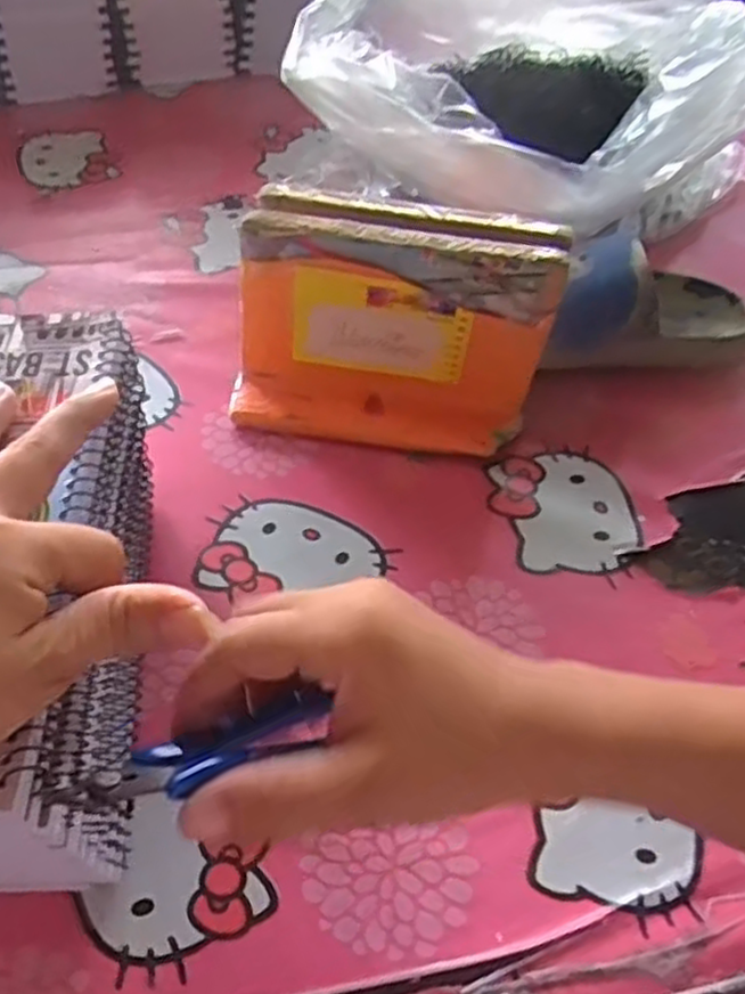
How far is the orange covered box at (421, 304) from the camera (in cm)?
44.1
